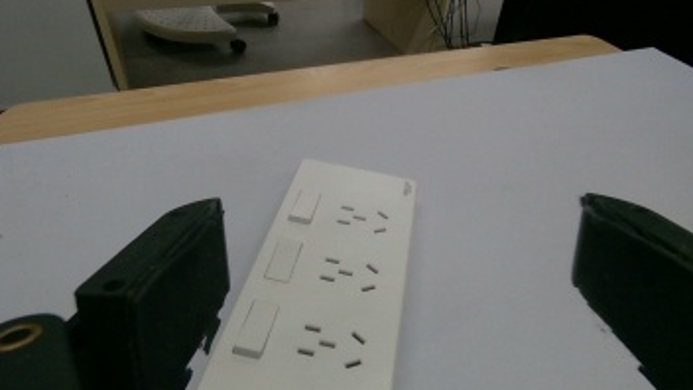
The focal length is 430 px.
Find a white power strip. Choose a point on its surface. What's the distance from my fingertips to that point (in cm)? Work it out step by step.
Where the fingertips would meet: pixel (393, 221), depth ≈ 11.4 cm
White power strip: pixel (300, 371), depth ≈ 19.7 cm
Ahead = object depth - fingertip depth = 19.7 - 11.4 = 8.3 cm
Right of the fingertips ≈ -3.6 cm
Down from the fingertips ≈ 7.5 cm
Total distance = √(ahead² + right² + down²) = √(8.3² + (-3.6)² + 7.5²) = 11.8 cm
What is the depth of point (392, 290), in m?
0.236
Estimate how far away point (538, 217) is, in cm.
32.8
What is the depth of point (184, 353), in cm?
7.6
